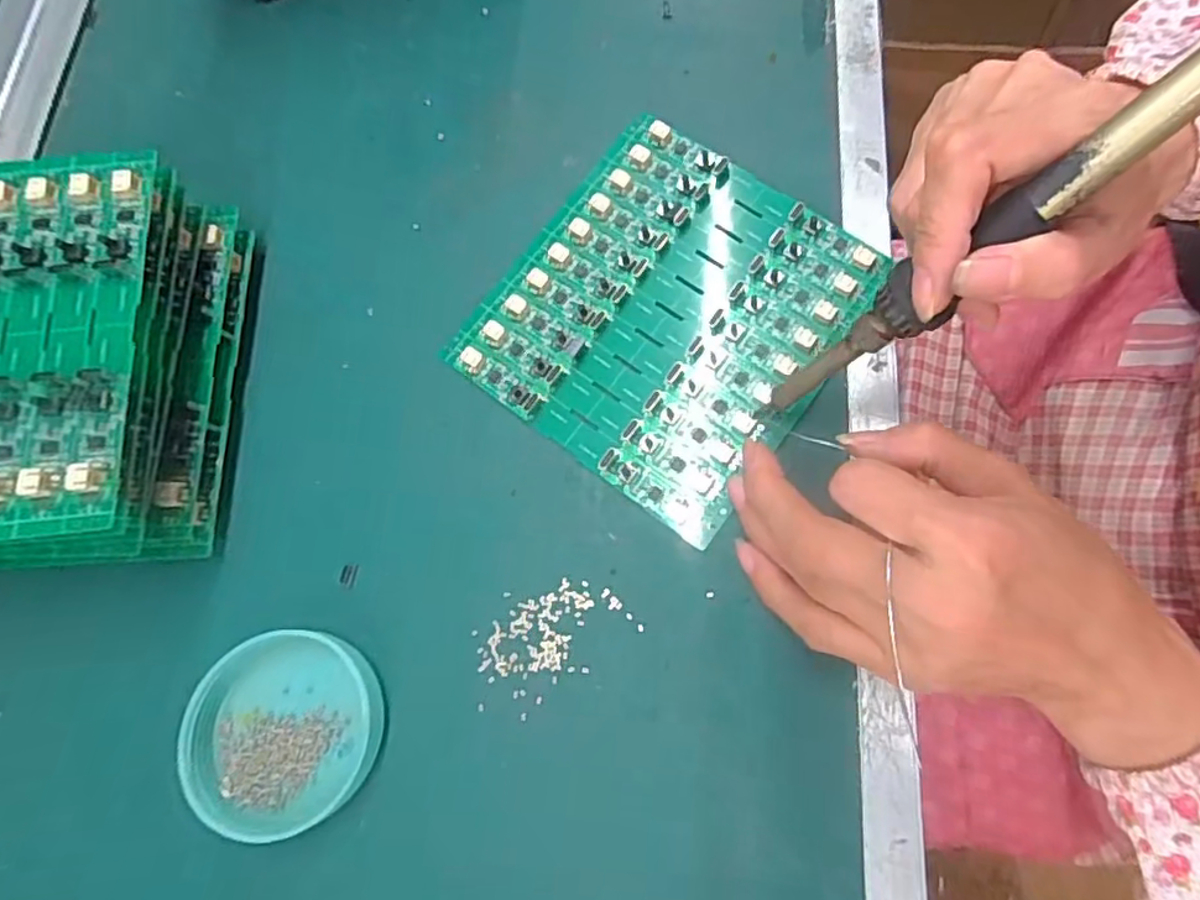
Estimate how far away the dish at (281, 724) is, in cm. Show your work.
Opposite edges: (281, 629), (281, 842)
Actual size ≈ 7.4 cm
Apparent size = 842 − 629 = 213 px
Focal length ≈ 730 px
Distance from the camera = focal length × actual size ÷ apparent size = 730 × 7.4 ÷ 213 = 25.4 cm
